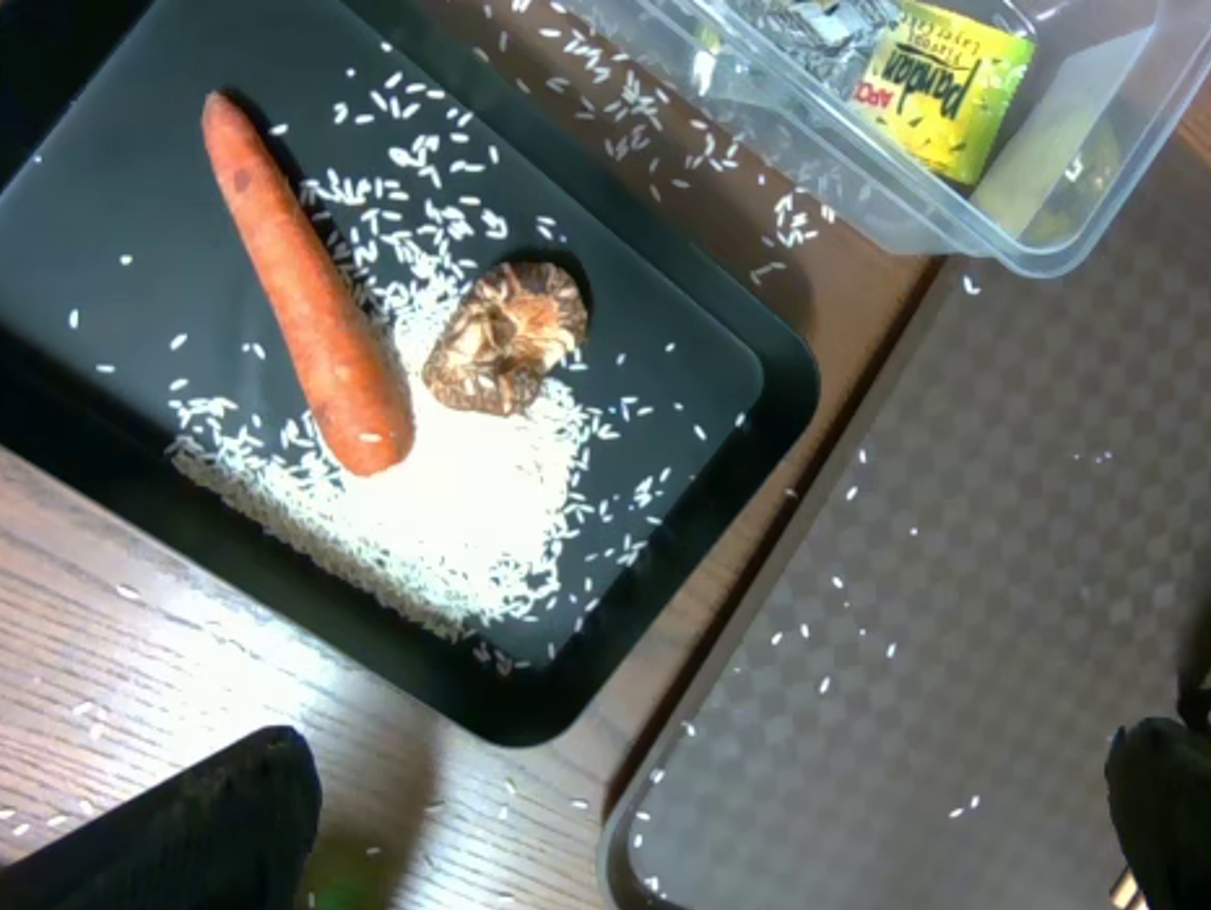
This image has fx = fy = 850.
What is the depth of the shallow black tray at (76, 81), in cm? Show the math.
Actual span ~ 19.6 cm
Edges: (183, 552), (480, 63)
Apparent span = sqrt((480 - 183)**2 + (552 - 63)**2) = 572 px
Depth = focal length * actual span / apparent span = 850 * 19.6 / 572 = 29.1 cm
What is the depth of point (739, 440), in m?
0.34
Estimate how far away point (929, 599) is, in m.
0.38
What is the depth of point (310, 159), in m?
0.29
